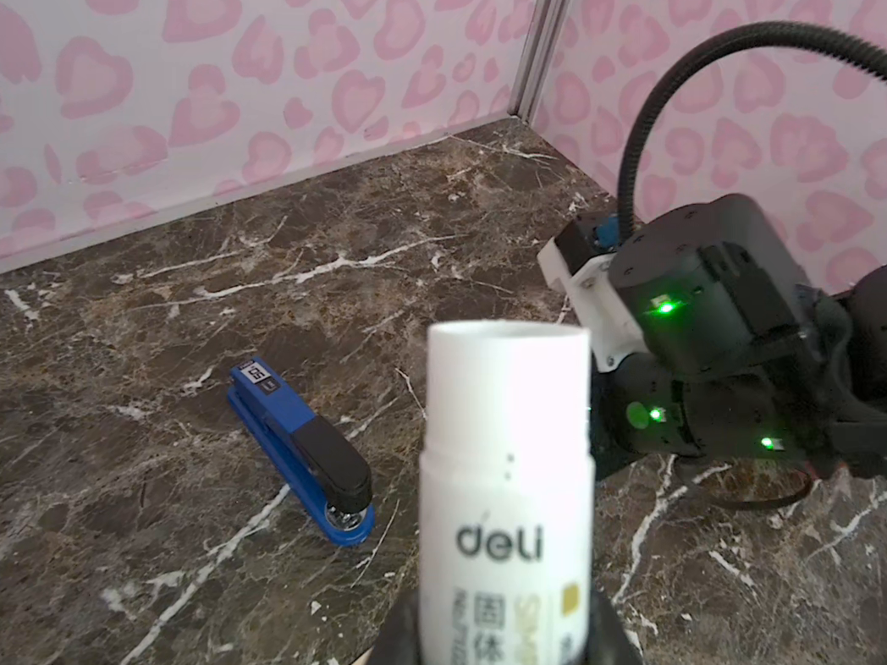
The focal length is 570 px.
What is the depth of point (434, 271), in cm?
59.6
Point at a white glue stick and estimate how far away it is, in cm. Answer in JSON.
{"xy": [504, 460], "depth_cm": 7.3}
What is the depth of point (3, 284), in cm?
46.2
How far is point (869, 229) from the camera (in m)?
0.631
